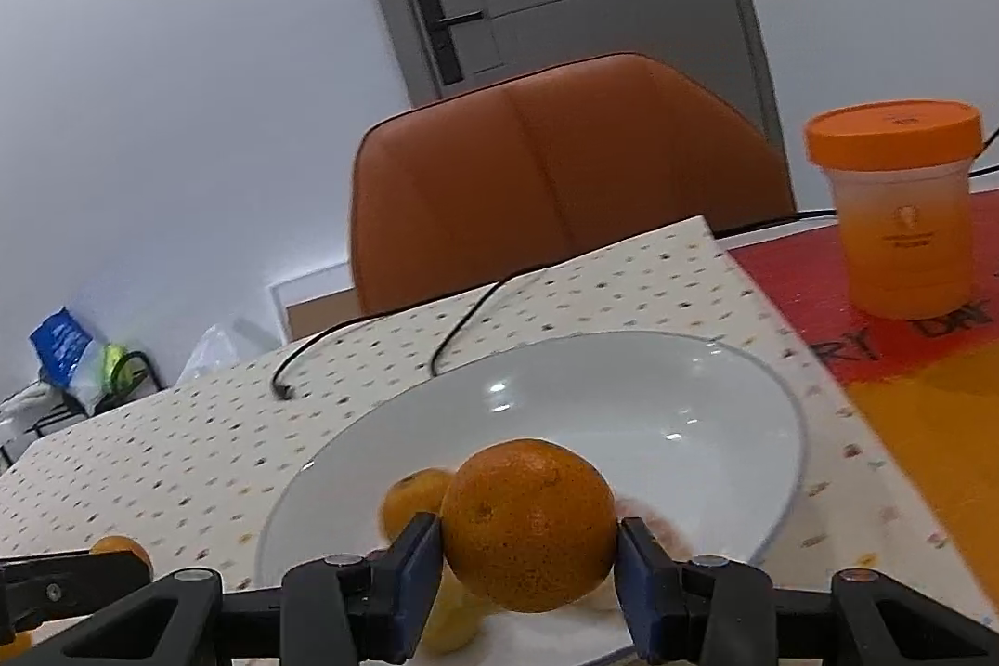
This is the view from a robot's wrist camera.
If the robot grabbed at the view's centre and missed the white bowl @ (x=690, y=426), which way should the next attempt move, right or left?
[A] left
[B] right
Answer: [B] right
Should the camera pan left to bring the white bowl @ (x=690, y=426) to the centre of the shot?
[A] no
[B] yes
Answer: [A] no
